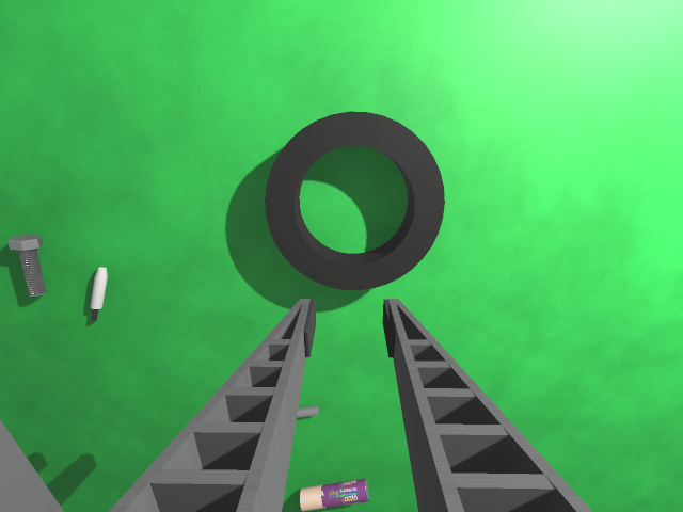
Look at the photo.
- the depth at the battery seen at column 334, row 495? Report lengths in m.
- 0.305 m.
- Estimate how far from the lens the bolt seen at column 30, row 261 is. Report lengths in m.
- 0.232 m.
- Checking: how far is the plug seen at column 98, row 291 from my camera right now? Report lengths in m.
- 0.244 m.
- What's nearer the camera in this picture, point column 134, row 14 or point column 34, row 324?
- Point column 134, row 14.
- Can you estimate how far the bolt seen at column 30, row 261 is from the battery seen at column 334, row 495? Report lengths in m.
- 0.320 m.
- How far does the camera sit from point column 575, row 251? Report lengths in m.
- 0.237 m.
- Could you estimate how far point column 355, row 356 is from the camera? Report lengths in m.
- 0.270 m.
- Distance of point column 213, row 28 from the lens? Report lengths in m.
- 0.192 m.
